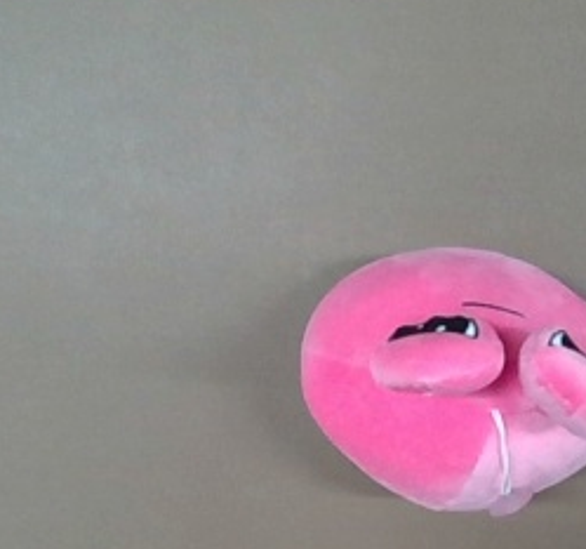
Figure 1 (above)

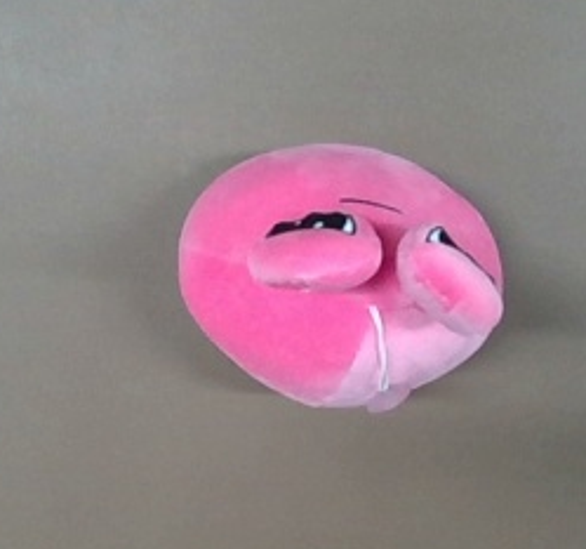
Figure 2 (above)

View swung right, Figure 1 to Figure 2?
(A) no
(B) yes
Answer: B
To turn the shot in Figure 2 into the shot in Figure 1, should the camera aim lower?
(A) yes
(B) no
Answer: B
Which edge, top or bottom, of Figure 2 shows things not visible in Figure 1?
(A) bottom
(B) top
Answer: A
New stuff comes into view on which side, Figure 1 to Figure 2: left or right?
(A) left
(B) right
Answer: B
